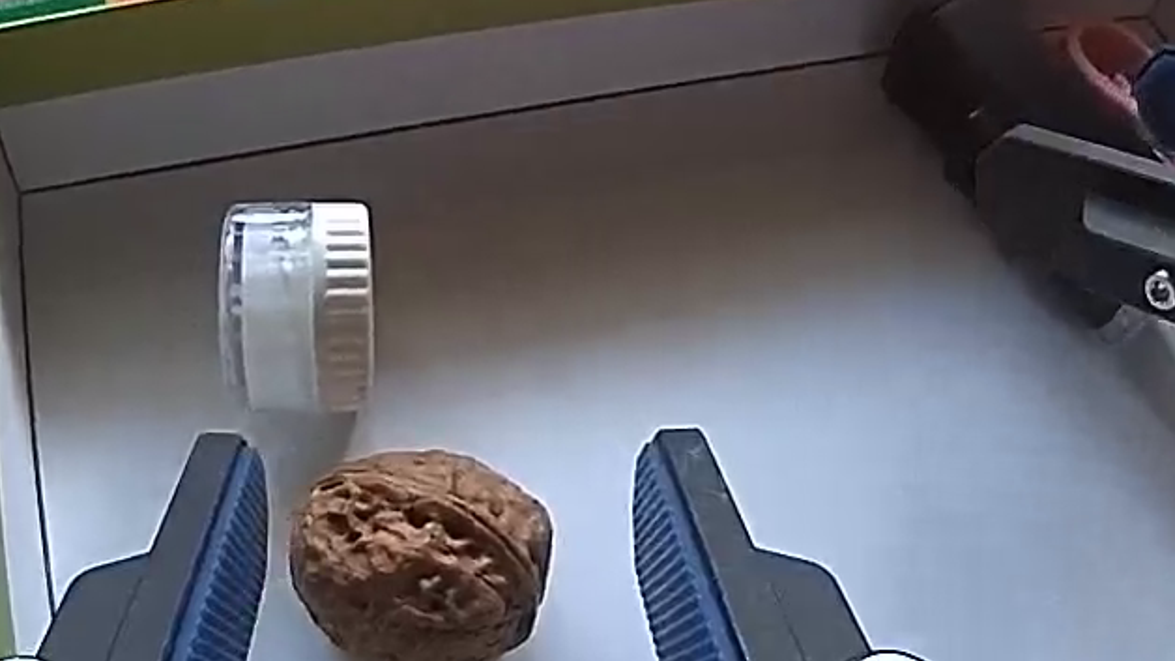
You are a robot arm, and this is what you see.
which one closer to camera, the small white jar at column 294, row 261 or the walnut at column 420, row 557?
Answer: walnut
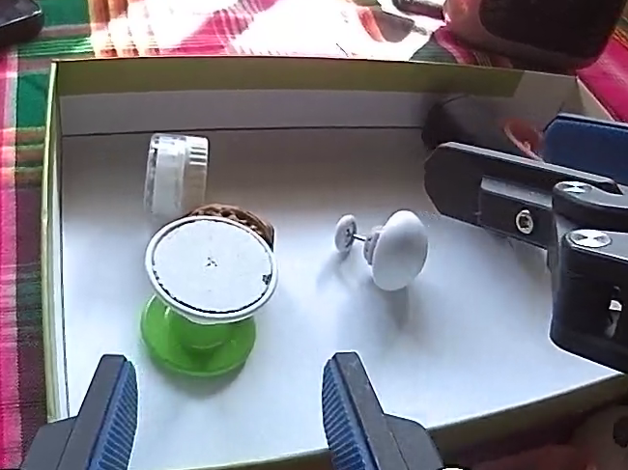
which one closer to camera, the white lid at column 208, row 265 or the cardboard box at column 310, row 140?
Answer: white lid
